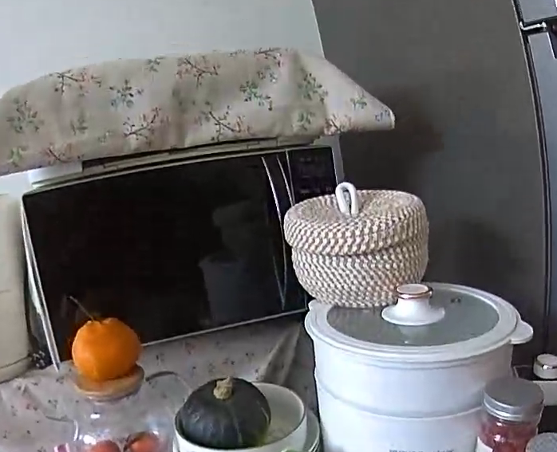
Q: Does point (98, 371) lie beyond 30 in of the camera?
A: no
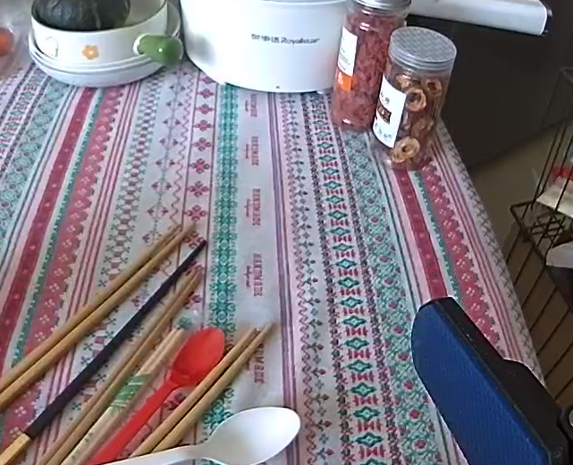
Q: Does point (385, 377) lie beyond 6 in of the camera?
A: yes
